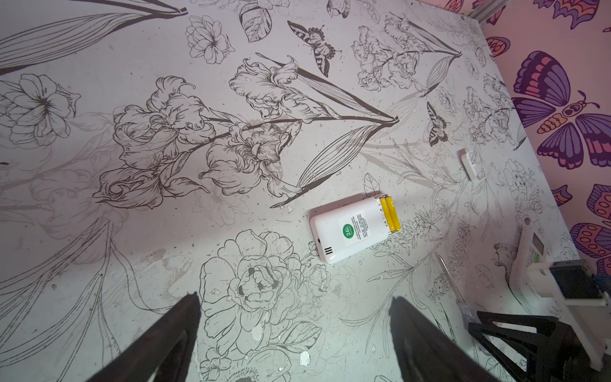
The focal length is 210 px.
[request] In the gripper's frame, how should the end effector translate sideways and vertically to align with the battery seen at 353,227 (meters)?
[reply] right: 0.07 meters and down: 0.07 meters
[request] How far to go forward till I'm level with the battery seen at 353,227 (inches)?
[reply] 6 inches
